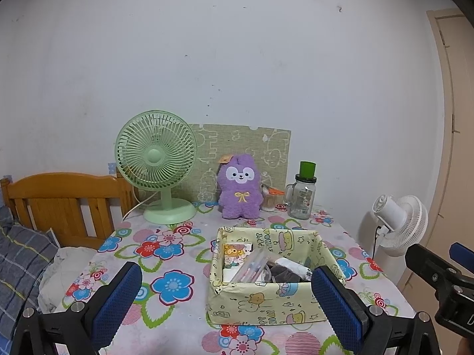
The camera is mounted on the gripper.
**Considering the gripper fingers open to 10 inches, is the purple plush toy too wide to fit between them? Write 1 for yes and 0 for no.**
0

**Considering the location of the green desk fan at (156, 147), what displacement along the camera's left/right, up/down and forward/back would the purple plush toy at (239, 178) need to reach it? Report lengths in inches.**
left by 8.3 inches, up by 2.1 inches and back by 7.0 inches

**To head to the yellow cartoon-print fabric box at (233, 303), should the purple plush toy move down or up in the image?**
down

